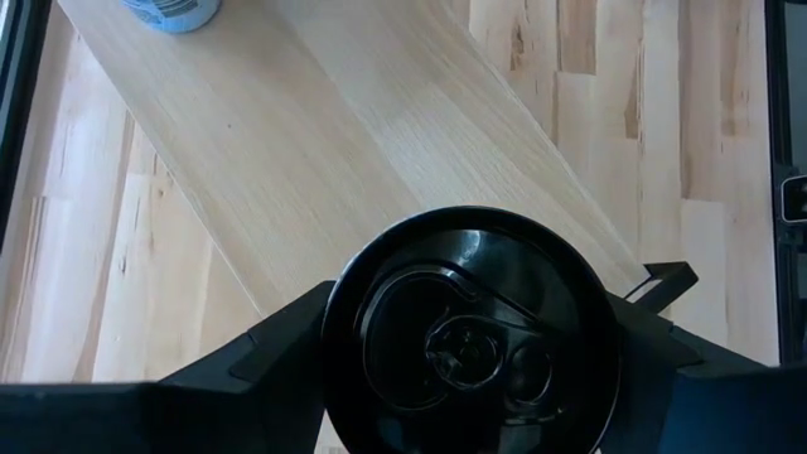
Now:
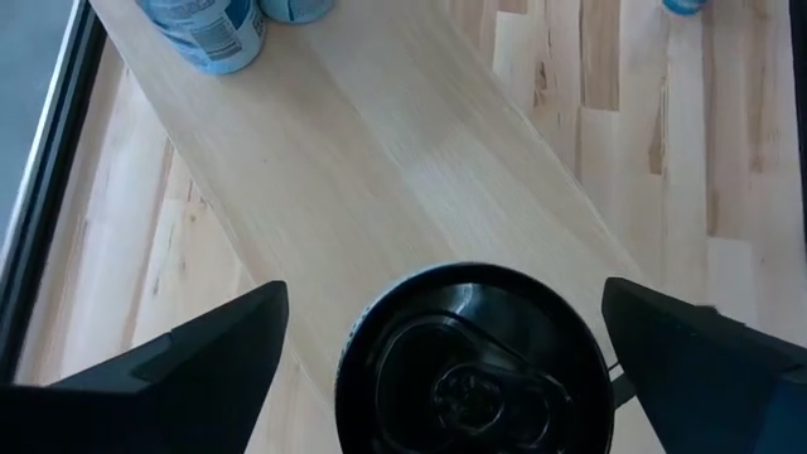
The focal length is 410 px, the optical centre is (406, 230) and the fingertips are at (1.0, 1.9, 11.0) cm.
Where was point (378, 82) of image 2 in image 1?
[346, 40]
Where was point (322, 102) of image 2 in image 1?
[286, 61]
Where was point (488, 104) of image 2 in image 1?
[463, 64]
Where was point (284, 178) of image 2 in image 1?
[249, 142]
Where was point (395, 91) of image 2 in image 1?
[364, 49]
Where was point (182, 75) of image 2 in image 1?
[134, 33]
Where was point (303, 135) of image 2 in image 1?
[267, 96]
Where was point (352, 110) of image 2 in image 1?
[318, 69]
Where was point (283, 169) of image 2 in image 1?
[247, 133]
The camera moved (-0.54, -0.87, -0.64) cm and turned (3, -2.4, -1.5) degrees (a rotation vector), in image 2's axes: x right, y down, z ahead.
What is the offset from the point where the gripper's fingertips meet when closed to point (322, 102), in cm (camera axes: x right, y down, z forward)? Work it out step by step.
In image 1: (286, 61)
Lens distortion: small, but the parallax is too slight for a reliable depth
Estimated depth ≈ 25.8 cm
Right of the camera = (x − centre x) × depth ÷ focal length = (322 − 406) × 25.8 ÷ 410 = -5.3 cm
Down from the camera = (y − centre y) × depth ÷ focal length = (102 − 230) × 25.8 ÷ 410 = -8.1 cm
Offset = (right, down, depth) − fingertips = (-5.3, -8.1, 25.8) − (1.0, 1.9, 11.0) = (-6.3, -10.0, 14.8) cm
Would closing now pinch that exact spot? no
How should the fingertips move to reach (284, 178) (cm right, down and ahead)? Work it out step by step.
In image 1: (249, 142)
Lens distortion: small
Corrected for the turn = (249, 142) rotated by (-3, 2.4, 1.5) degrees = (272, 162)
Disparity in y = 162 − 178 = -16 px
Pixels from centre = 162 − 230 = -68 px
Depth = (focal length × move down − pixels from centre × move ahead) ÷ disparity = (410 × (-0.87) − (-68) × (-0.64)) ÷ (-16) = (-356.7 − 43.52) ÷ (-16) = -400.22 ÷ (-16) = 25.0 cm
Right of the camera = (x − centre x) × depth ÷ focal length = (284 − 406) × 25.0 ÷ 410 = -7.4 cm
Down from the camera = (y − centre y) × depth ÷ focal length = (178 − 230) × 25.0 ÷ 410 = -3.2 cm
Offset = (right, down, depth) − fingertips = (-7.4, -3.2, 25.0) − (1.0, 1.9, 11.0) = (-8.4, -5.1, 14.0) cm
Would closing now pinch that exact spot? no
